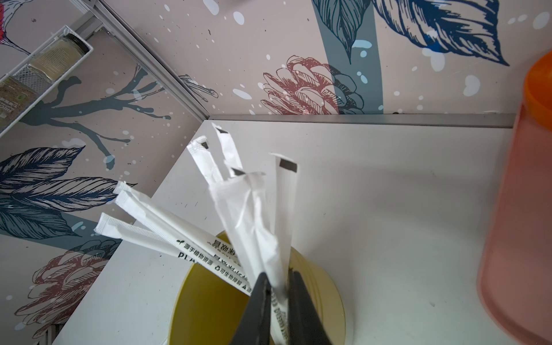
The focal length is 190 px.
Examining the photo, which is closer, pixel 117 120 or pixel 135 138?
pixel 117 120

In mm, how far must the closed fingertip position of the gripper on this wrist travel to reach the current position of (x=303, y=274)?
69

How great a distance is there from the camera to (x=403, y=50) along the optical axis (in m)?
0.283

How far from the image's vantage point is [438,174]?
25.2cm

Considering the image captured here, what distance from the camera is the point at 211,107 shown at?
2.318 feet

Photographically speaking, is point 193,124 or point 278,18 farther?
point 193,124

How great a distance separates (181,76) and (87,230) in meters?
0.522

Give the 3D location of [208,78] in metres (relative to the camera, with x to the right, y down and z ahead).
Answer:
(-0.203, -0.256, 0.574)

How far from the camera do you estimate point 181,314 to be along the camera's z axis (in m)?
0.160

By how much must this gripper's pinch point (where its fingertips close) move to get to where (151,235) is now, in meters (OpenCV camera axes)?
(-0.102, -0.001, 0.062)

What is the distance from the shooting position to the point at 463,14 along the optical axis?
22.7 cm

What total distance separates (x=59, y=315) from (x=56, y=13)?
0.750 m

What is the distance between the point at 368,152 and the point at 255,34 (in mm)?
302

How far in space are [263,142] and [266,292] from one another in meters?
0.407

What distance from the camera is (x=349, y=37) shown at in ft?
1.003

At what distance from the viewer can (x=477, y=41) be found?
9.36 inches

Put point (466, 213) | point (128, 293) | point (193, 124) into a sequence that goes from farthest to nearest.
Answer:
point (193, 124)
point (128, 293)
point (466, 213)

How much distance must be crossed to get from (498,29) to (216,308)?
0.419 metres

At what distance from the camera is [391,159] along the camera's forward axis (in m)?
0.293

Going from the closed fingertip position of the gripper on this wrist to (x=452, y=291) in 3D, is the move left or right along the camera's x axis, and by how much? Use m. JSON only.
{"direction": "right", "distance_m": 0.176}

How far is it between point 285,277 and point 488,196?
26.7 centimetres

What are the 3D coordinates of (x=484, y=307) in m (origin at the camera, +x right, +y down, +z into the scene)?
(0.193, 0.119, 0.180)

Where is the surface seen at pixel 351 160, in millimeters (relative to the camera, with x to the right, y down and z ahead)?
(126, -16, 326)

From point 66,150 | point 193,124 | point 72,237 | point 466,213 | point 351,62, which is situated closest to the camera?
point 466,213

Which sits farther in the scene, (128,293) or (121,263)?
(121,263)

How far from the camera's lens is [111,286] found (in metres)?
0.491

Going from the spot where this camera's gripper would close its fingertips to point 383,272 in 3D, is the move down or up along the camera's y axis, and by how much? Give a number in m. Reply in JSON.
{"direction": "down", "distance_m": 0.062}
